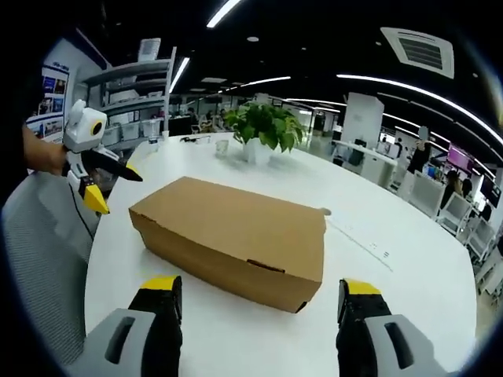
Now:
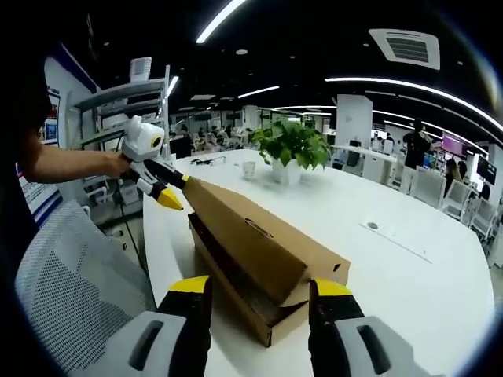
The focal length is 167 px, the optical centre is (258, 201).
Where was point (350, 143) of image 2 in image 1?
[355, 141]
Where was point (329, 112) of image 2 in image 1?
[339, 109]
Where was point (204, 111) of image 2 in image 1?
[215, 95]
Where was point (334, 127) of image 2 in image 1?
[341, 124]
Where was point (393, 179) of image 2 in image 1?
[392, 182]
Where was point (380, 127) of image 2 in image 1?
[391, 132]
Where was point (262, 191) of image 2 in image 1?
[225, 167]
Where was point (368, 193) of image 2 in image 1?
[343, 184]
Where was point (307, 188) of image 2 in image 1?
[275, 170]
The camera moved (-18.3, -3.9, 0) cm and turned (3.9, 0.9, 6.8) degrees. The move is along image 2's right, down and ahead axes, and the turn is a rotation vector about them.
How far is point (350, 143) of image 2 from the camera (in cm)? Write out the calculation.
Match in image 1: (355, 141)
Lens distortion: too large to triangulate
Estimated depth: about 437.4 cm
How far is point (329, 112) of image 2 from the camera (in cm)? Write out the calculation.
Match in image 1: (339, 109)
Lens distortion: too large to triangulate
Estimated depth: about 498.5 cm
